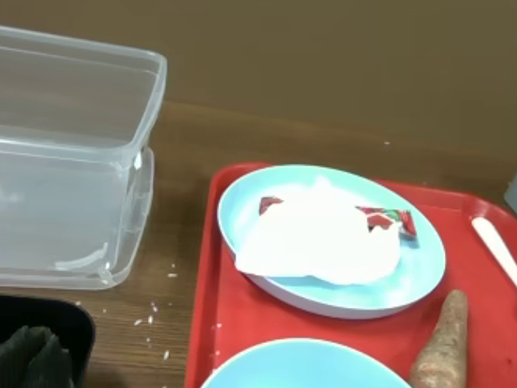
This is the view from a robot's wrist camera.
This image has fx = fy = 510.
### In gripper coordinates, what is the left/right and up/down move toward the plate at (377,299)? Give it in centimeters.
You'd move 4.9 cm to the right and 16.9 cm down.

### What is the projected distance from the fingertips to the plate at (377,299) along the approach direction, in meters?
0.219 m along the approach axis.

